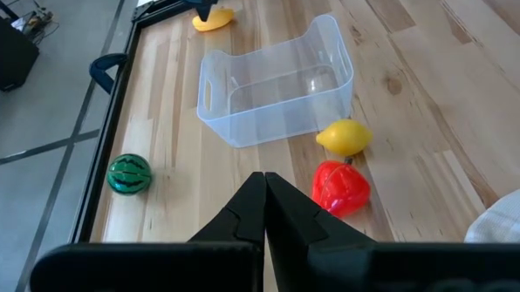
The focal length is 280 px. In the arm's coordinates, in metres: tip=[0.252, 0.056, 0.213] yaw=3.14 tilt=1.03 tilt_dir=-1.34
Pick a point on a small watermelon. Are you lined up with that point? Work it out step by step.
Small watermelon: at (129, 173)
Going straight down, the gripper lands at: (338, 282)
Gap right in the picture ~ -0.253 m
Gap up in the picture ~ 0.148 m
Picture right, in the arm's axes = (cos(yaw), sin(yaw)) = (cos(3.14), sin(3.14)) = (-1.000, 0.002)
Picture up, in the arm's axes = (-sin(yaw), cos(yaw)) = (-0.002, -1.000)
Move = gap right * picture right + gap up * picture up = -0.253 * (-1.000, 0.002) + 0.148 * (-0.002, -1.000) = (0.253, -0.149) m
Goal = tip + move = (0.252, 0.056) + (0.253, -0.149) = (0.505, -0.093) m
Length of the move = sqrt(0.253**2 + (-0.149)**2) = 0.294 m
Lined up (within 0.02 m)? 0.294 >= 0.02, so no
